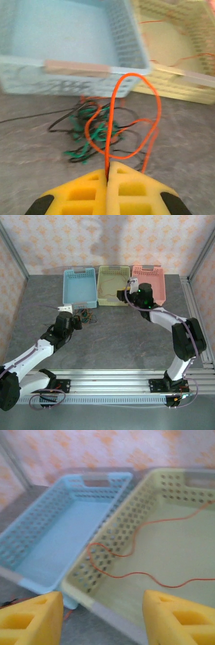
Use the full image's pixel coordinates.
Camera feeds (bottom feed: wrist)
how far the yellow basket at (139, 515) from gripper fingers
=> 29.0 centimeters
